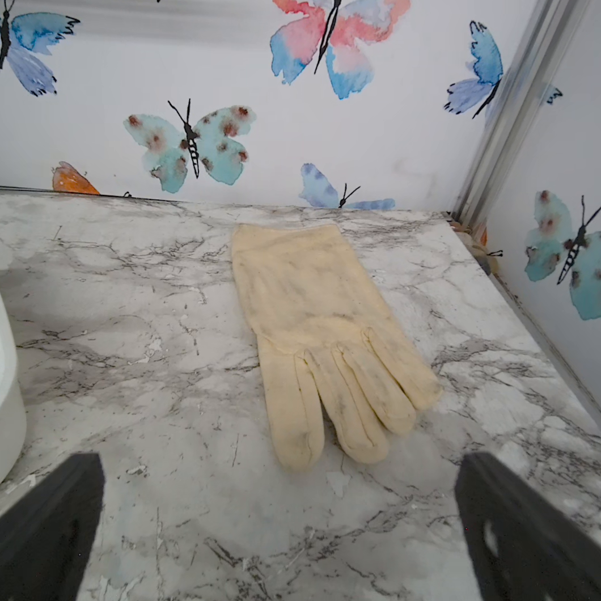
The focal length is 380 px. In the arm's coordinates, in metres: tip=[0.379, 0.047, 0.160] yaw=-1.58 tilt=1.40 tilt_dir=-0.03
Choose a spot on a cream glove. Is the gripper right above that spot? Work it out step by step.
Cream glove: at (324, 337)
Spot straight below the gripper: below the picture
Offset right in the picture ~ 0.057 m
Offset up in the picture ~ 0.175 m
Picture right, in the arm's axes = (cos(yaw), sin(yaw)) = (cos(-1.58), sin(-1.58)) = (-0.009, -1.000)
Picture up, in the arm's axes = (-sin(yaw), cos(yaw)) = (1.000, -0.009)
Move = offset right * picture right + offset up * picture up = 0.057 * (-0.009, -1.000) + 0.175 * (1.000, -0.009) = (0.174, -0.059) m
New position = tip + move = (0.379, 0.047) + (0.174, -0.059) = (0.553, -0.012) m
Distance to move = sqrt(0.174**2 + (-0.059)**2) = 0.184 m
Lined up (within 0.02 m)? 0.184 >= 0.02, so no
